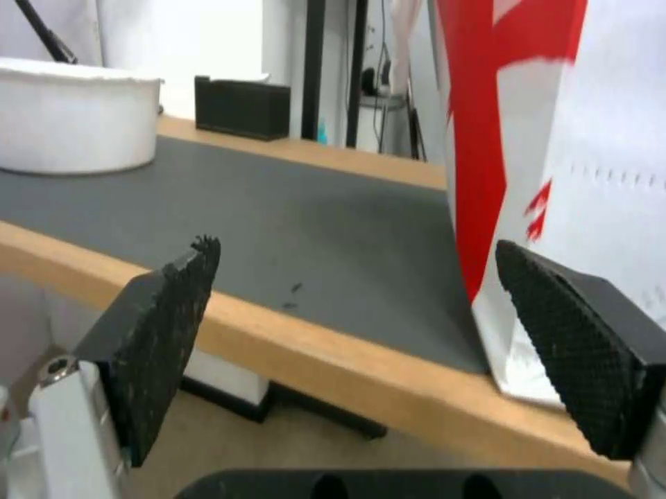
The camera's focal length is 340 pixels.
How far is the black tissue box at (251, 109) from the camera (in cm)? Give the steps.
Physical size: about 22.8 cm
Endpoints: (196, 103), (289, 114)
Size in the image = sqrt((289 - 196)^2 + (114 - 103)^2) = 94 px
Distance from the camera = focal length * physical size / size in the image = 340 * 22.8 / 94 = 82.5 cm
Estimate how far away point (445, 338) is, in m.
0.221
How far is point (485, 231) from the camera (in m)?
0.195
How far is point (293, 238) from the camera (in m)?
0.335
